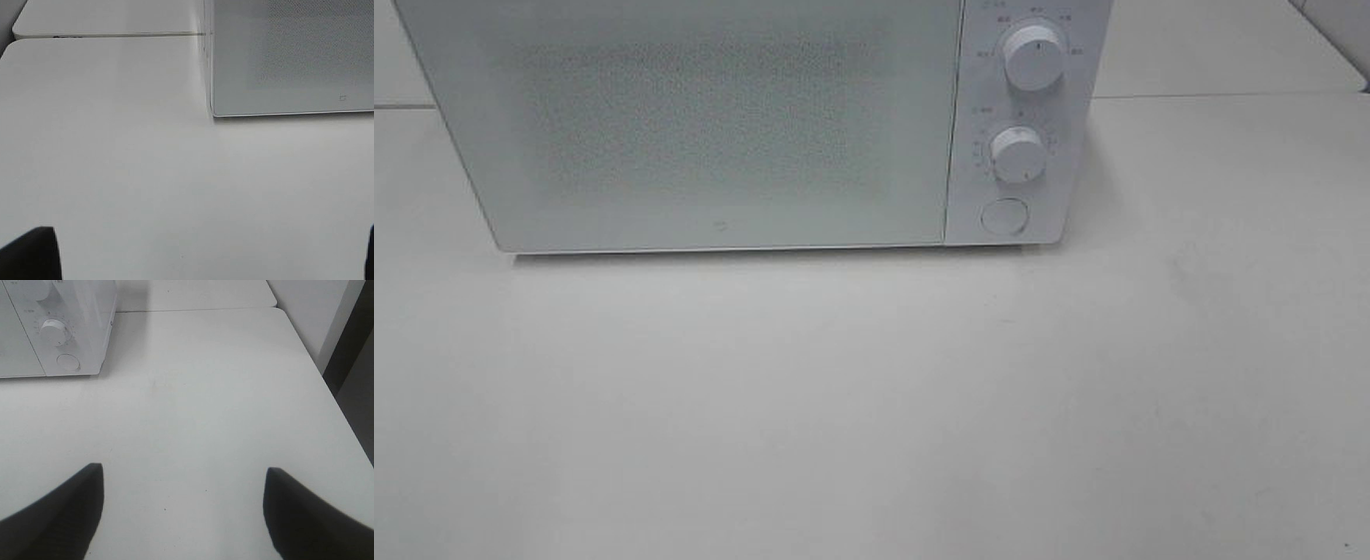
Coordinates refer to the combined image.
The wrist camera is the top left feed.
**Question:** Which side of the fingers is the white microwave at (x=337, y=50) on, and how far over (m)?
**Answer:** 0.141 m to the right

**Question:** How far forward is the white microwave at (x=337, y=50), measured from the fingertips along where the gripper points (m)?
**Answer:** approx. 0.351 m

